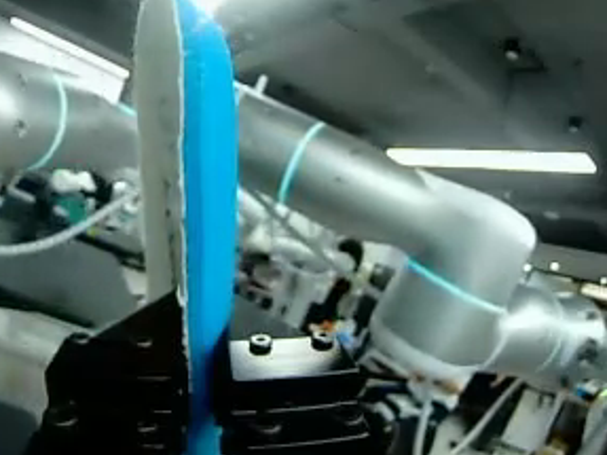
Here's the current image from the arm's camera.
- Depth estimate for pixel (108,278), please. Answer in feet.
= 6.5
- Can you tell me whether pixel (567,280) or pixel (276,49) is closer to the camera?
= pixel (276,49)
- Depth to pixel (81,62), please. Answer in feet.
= 13.9
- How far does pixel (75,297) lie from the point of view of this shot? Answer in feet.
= 4.7
